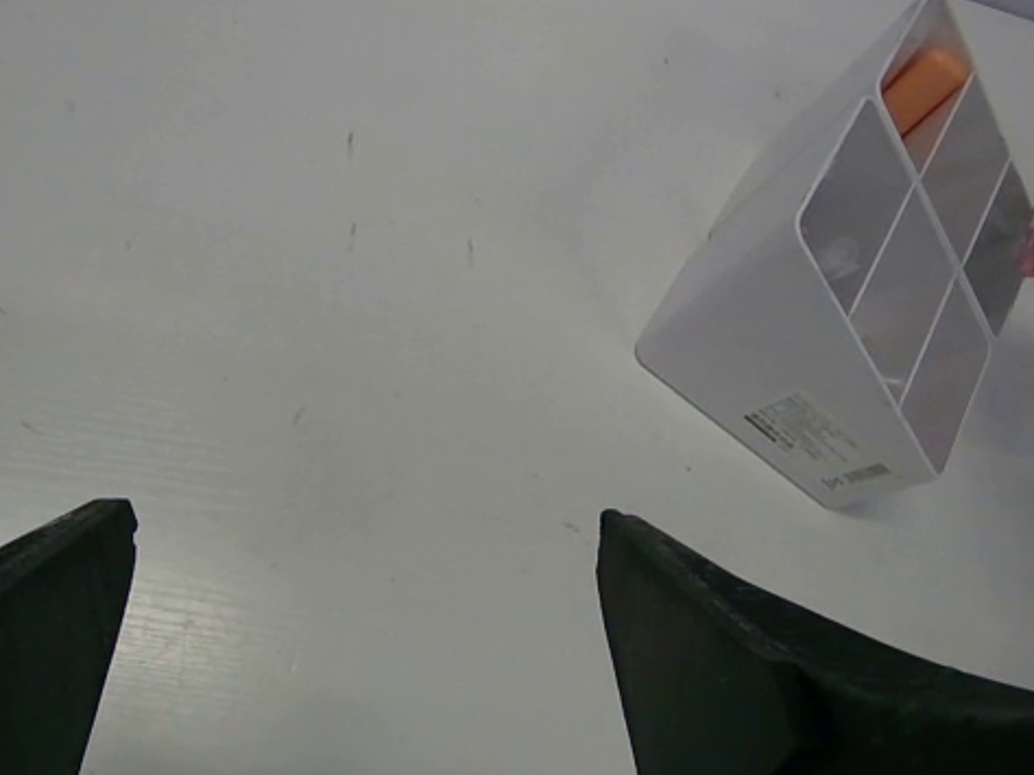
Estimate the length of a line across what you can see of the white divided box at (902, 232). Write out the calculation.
True span ≈ 21.5 cm
Edges: (757, 452), (988, 105)
Span in pixels = √((988 − 757)² + (452 − 105)²) = 417 px
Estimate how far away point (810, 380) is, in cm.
39.4
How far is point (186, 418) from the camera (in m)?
0.386
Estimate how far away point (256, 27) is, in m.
0.462
